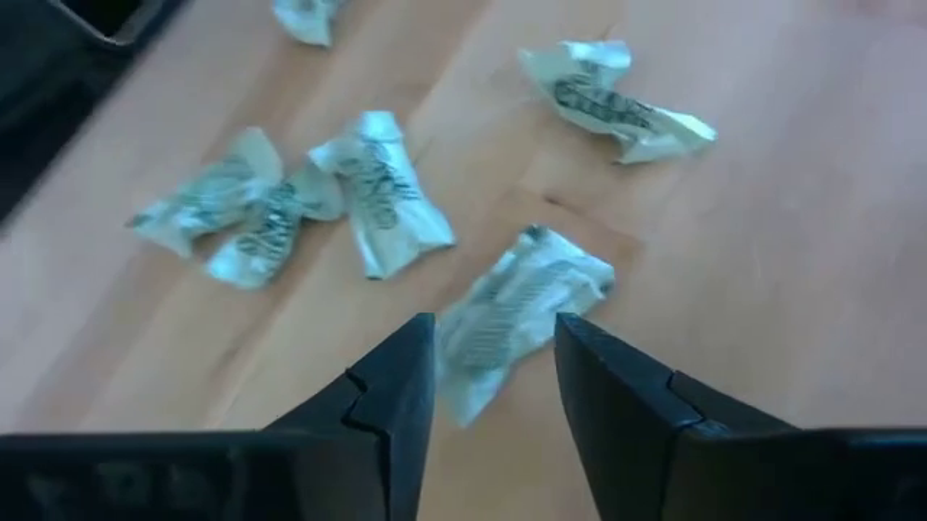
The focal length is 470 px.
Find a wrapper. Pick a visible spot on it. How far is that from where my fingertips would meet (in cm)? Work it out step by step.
Where the fingertips would meet: at (506, 339), depth ≈ 10.9 cm
Wrapper: at (548, 280), depth ≈ 12.6 cm
Ahead = object depth − fingertip depth = 12.6 − 10.9 = 1.7 cm
Right of the fingertips ≈ 1.3 cm
Down from the fingertips ≈ -1.3 cm
Distance = √(ahead² + right² + down²) = √(1.7² + 1.3² + (-1.3)²) = 2.5 cm
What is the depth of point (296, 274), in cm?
15.5
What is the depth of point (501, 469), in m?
0.122
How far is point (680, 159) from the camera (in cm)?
13.6
